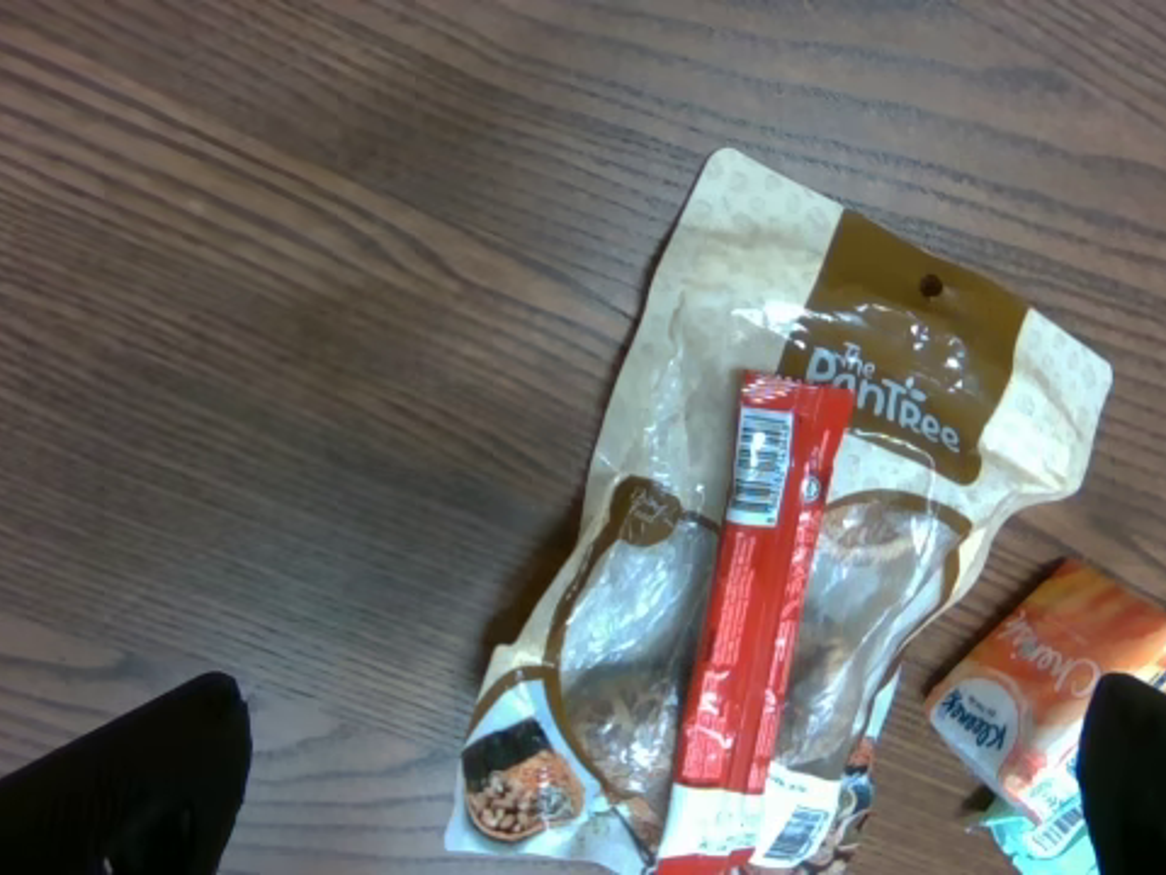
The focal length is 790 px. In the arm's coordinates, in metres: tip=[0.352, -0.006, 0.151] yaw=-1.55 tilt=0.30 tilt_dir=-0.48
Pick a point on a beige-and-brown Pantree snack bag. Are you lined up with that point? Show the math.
Beige-and-brown Pantree snack bag: pixel (797, 295)
Where the gripper would land: (575, 448)
Offset right in the image ≈ 0.064 m
Offset up in the image ≈ 0.048 m
Image right, in the arm's axes = (cos(yaw), sin(yaw)) = (cos(-1.55), sin(-1.55)) = (0.021, -1.000)
Image up, in the arm's axes = (-sin(yaw), cos(yaw)) = (1.000, 0.021)
Move = offset right · image right + offset up · image up = 0.064 · (0.021, -1.000) + 0.048 · (1.000, 0.021) = (0.049, -0.063) m
New position = tip + move = (0.352, -0.006) + (0.049, -0.063) = (0.401, -0.069) m
Distance to move = √(0.049² + (-0.063)²) = 0.080 m
Lined up (within 0.02 m)? 0.080 ≥ 0.02, so no
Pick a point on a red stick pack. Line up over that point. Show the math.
Red stick pack: pixel (790, 428)
Where the gripper would land: (575, 448)
Offset right in the image ≈ 0.058 m
Offset up in the image ≈ 0.012 m
Image right, in the arm's axes = (cos(yaw), sin(yaw)) = (cos(-1.55), sin(-1.55)) = (0.021, -1.000)
Image up, in the arm's axes = (-sin(yaw), cos(yaw)) = (1.000, 0.021)
Move = offset right · image right + offset up · image up = 0.058 · (0.021, -1.000) + 0.012 · (1.000, 0.021) = (0.013, -0.058) m
New position = tip + move = (0.352, -0.006) + (0.013, -0.058) = (0.365, -0.064) m
Distance to move = √(0.013² + (-0.058)²) = 0.059 m
Lined up before moving (within 0.02 m)? 0.059 ≥ 0.02, so no
